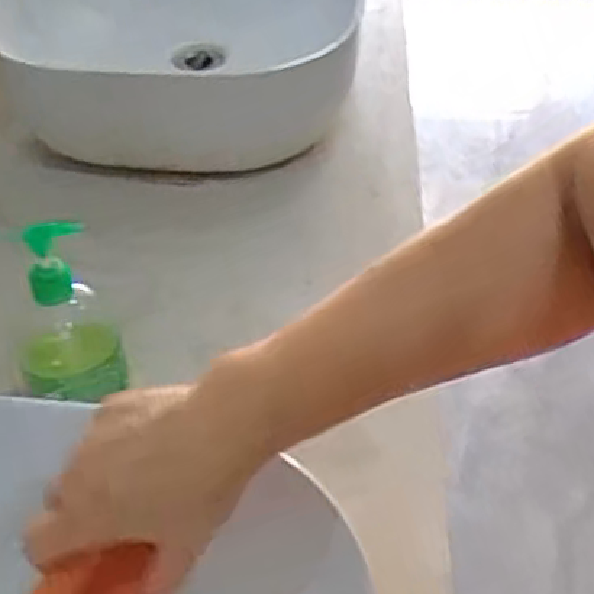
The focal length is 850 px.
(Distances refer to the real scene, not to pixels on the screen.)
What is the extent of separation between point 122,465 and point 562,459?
121.4 cm

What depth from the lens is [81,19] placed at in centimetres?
107.4

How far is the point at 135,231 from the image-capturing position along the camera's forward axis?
2.673ft

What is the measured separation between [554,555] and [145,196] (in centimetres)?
98.1

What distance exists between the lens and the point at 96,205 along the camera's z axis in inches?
33.27

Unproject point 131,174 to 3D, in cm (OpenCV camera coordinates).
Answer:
(-17.5, -12.9, 89.1)

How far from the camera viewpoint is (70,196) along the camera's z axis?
0.849 meters

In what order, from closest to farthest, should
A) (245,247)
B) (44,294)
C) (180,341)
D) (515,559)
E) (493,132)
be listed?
(44,294) < (180,341) < (245,247) < (515,559) < (493,132)

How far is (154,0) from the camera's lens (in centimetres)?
109.4

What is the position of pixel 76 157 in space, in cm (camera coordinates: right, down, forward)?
(-23.1, -14.6, 87.9)

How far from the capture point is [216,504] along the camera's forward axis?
40.2 cm

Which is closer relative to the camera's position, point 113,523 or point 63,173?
point 113,523

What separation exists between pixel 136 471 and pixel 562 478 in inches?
47.91

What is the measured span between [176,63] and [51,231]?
0.534 meters

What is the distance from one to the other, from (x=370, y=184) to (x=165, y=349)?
0.957ft

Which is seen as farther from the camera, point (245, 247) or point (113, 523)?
point (245, 247)

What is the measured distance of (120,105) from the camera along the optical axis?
2.652ft

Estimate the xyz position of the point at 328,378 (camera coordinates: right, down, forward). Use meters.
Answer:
(0.014, 0.037, 0.387)

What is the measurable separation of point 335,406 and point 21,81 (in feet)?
1.738

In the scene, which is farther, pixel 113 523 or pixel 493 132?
pixel 493 132

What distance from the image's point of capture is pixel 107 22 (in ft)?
3.631

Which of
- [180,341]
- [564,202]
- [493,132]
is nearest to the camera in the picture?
[564,202]

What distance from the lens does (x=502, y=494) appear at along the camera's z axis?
1451mm
